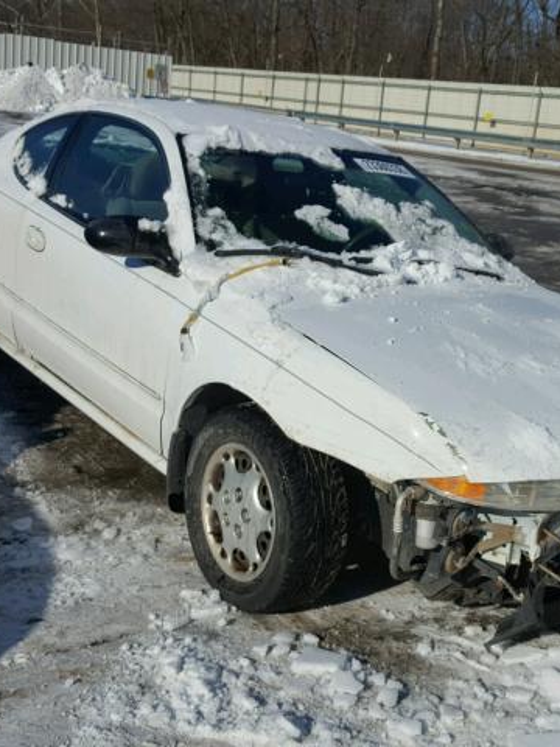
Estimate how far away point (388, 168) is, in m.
4.840
